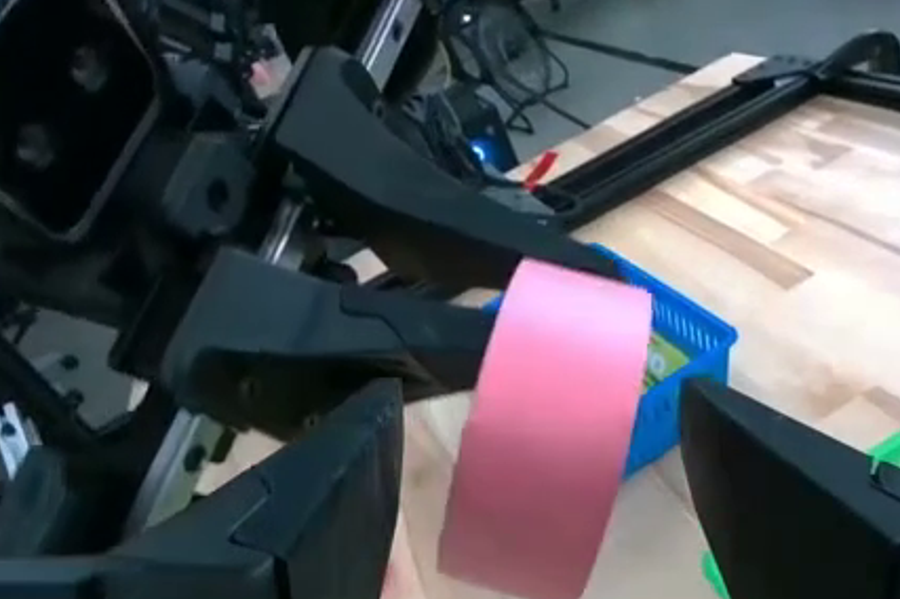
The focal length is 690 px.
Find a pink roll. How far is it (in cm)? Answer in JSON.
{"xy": [544, 448], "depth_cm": 9.0}
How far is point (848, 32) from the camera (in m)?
2.805
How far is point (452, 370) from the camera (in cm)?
12.1
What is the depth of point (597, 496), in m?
0.091
